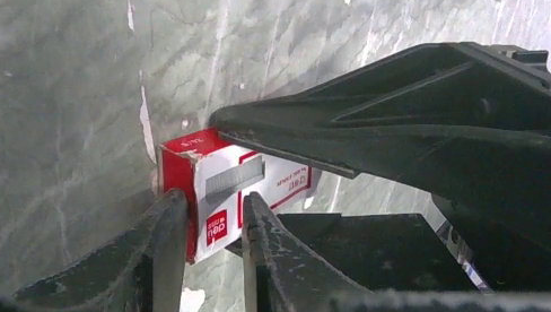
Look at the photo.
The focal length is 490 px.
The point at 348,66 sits 23 cm from the camera.
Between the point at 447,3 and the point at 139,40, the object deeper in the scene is the point at 447,3.
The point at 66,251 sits 13 cm from the camera.
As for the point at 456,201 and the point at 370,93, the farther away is the point at 370,93.
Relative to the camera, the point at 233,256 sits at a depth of 20 cm.
